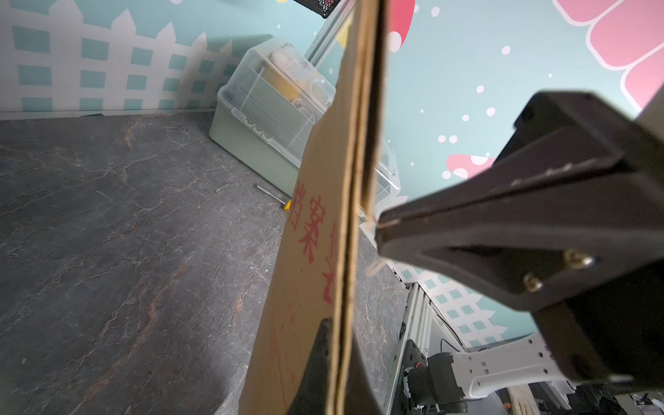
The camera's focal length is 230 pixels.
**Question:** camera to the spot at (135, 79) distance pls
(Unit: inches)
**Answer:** 16.2 in

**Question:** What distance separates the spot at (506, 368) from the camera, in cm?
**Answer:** 39.2 cm

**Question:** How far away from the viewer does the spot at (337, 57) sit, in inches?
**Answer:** 27.0 in

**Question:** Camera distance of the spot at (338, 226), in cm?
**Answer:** 8.0 cm

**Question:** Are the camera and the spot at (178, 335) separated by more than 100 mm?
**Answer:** yes

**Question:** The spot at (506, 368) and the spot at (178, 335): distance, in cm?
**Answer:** 51.5 cm

